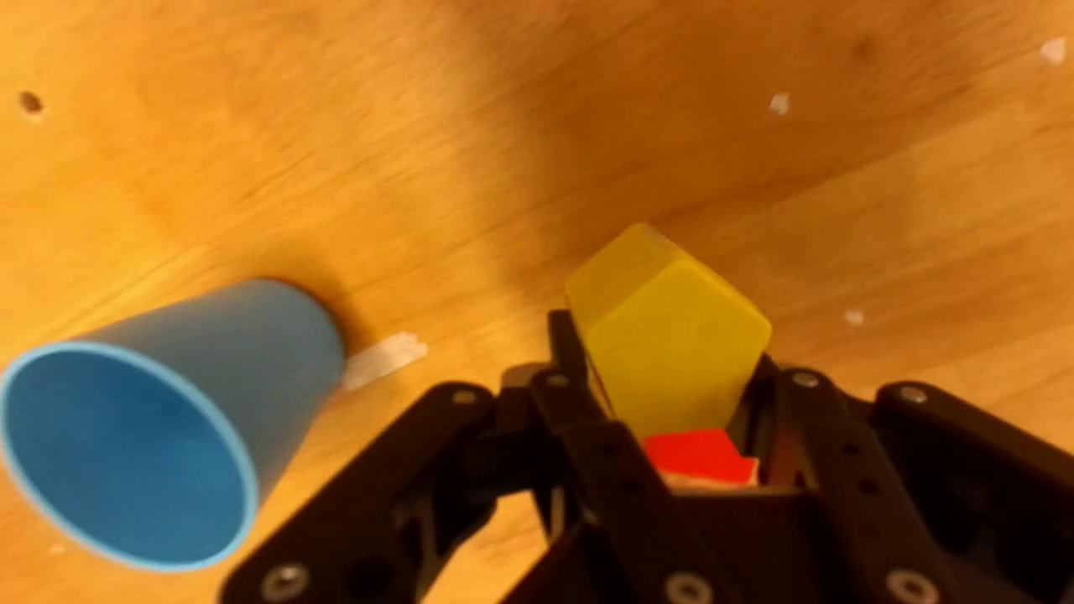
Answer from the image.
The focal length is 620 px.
<question>The yellow block: how long in inches? Tell me briefly.</question>
<answer>Best guess, 2.0 in.</answer>
<question>Distance between the yellow block at <673, 332> and the cup at <158, 409> please
Answer in inches. Tell me briefly.</question>
<answer>7.7 in or so.</answer>
<question>In the real world, how wide is the yellow block in inches? Tell me briefly.</question>
<answer>1.4 in wide.</answer>
<question>What is the depth value of the yellow block in inches? Tell me briefly.</question>
<answer>Somewhere near 5.3 in.</answer>
